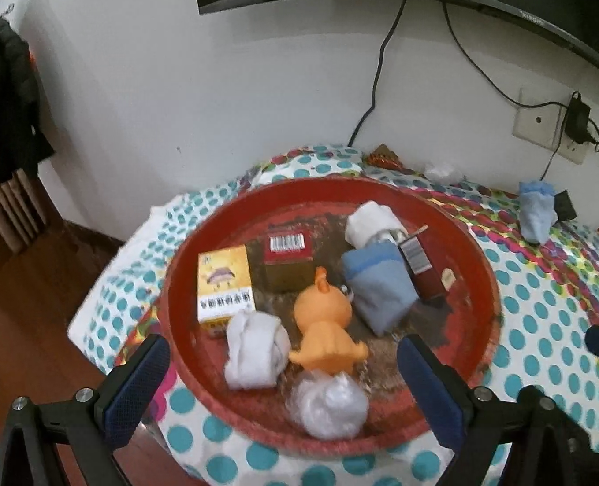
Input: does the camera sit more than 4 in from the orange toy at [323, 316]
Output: Yes.
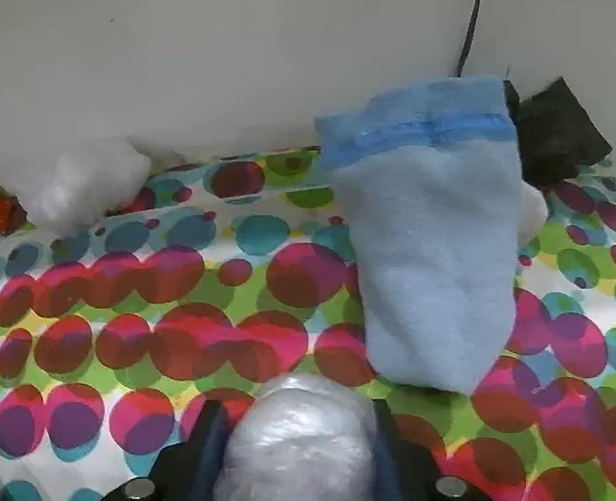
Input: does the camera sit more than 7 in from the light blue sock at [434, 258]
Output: No.
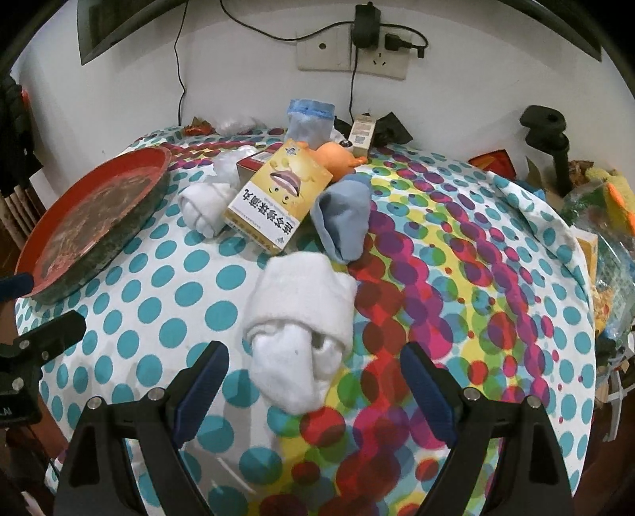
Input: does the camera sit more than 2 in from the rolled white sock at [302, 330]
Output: Yes.
